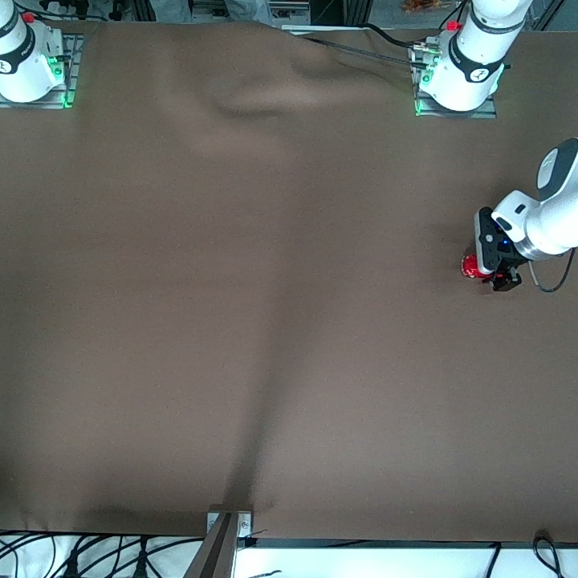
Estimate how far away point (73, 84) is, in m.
1.28
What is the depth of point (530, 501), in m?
0.98
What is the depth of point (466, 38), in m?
1.10
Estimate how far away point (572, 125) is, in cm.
122.5
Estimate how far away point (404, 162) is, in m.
1.20
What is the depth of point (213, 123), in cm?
121.6
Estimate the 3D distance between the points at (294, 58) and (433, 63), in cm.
32.9
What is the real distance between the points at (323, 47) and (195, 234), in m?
0.57
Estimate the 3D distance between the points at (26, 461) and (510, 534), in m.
0.91
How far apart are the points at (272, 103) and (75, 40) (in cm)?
51.9
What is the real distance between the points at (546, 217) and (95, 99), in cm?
99.5
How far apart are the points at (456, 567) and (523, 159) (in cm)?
87.8
